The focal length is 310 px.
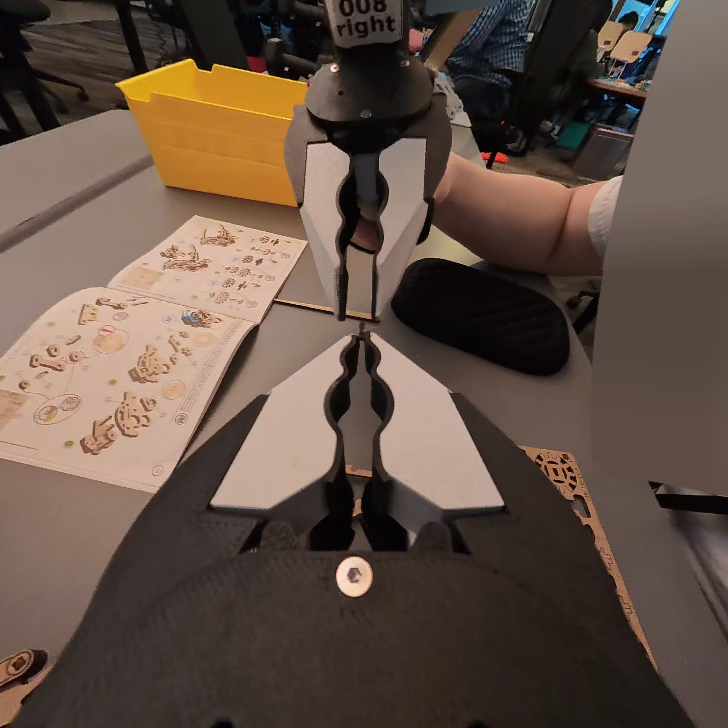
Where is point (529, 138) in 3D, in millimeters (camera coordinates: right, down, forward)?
(1024, -1392, 1886)

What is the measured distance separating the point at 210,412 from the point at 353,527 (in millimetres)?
125

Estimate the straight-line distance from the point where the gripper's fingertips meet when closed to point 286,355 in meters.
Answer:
0.125

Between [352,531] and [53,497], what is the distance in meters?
0.167

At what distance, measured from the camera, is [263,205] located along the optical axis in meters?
0.419

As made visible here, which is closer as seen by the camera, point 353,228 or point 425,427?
point 425,427

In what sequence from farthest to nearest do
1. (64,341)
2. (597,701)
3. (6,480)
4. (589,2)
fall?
(589,2) > (64,341) > (6,480) > (597,701)

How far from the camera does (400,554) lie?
2.09 inches

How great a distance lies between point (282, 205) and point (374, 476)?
0.445 metres

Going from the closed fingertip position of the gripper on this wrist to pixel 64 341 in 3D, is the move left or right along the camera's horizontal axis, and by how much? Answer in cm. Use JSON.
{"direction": "left", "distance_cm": 21.4}

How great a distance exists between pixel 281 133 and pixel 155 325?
0.272 m

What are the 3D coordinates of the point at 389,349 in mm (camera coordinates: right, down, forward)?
(10, -6, 118)

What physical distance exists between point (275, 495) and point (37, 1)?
3.866 m

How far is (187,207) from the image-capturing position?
1.262 feet

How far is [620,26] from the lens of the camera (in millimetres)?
3276

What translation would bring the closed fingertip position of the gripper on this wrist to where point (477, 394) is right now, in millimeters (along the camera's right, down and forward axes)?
(98, 40, 111)

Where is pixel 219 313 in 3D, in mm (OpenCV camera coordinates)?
(-129, -45, 272)

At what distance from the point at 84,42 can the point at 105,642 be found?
20.387 ft

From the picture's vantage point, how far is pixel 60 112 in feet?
7.446

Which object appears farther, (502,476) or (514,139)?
(514,139)

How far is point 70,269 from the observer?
0.284 meters

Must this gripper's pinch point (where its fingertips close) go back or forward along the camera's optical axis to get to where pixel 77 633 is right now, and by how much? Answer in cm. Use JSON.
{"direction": "back", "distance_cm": 10.5}

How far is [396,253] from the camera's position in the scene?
6.00 inches

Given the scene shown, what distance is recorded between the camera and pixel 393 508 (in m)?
0.072

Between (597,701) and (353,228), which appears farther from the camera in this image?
(353,228)

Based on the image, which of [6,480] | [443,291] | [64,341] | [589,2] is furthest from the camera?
[589,2]

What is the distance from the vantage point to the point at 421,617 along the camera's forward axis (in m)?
0.046
